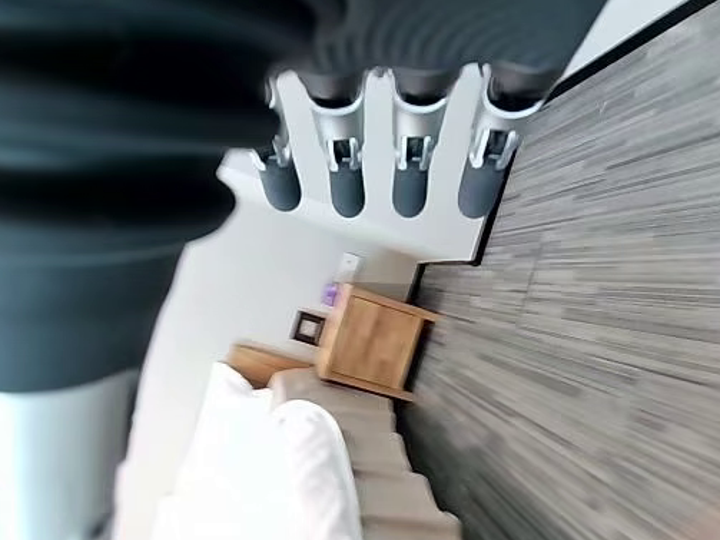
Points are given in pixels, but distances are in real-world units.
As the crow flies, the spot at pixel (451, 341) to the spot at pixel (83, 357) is 155.8 cm.
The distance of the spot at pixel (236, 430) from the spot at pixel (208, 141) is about 173.3 cm.
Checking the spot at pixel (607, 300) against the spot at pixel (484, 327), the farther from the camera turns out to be the spot at pixel (484, 327).
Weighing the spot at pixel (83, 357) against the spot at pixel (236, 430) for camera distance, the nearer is the spot at pixel (83, 357).
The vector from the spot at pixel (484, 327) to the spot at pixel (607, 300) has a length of 46.4 cm.
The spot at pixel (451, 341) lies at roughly 158.0 cm from the camera.
